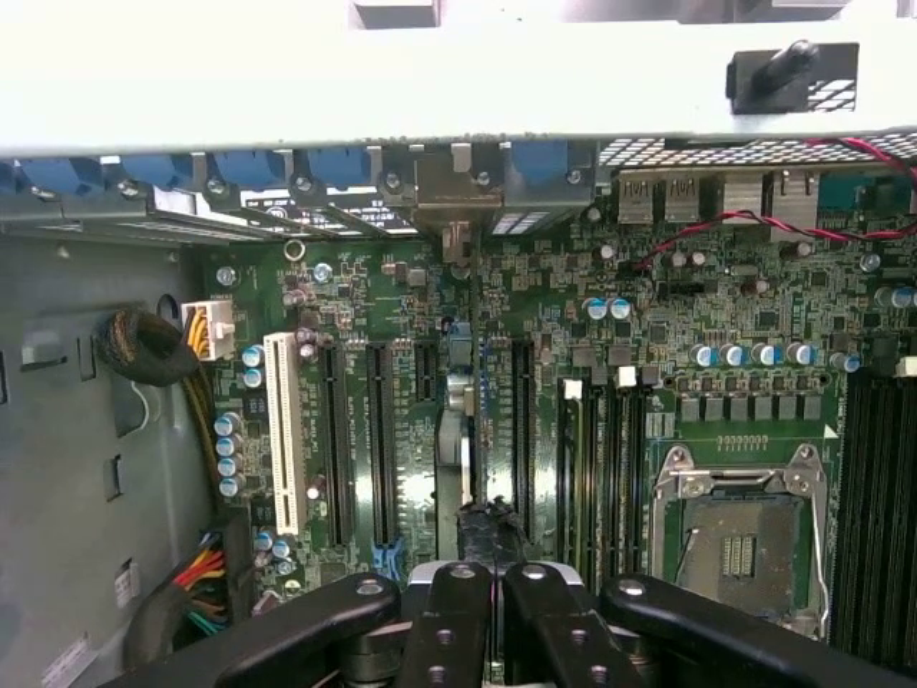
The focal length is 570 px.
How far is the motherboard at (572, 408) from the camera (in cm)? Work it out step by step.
Real size: about 27.5 cm
Edge pixels: (213, 383), (845, 427)
Apparent size = sqrt((845 - 213)^2 + (427 - 383)^2) = 634 px
Depth = focal length * real size / apparent size = 570 * 27.5 / 634 = 24.7 cm
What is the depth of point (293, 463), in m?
0.238
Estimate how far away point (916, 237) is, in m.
0.232
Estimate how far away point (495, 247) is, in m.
0.236
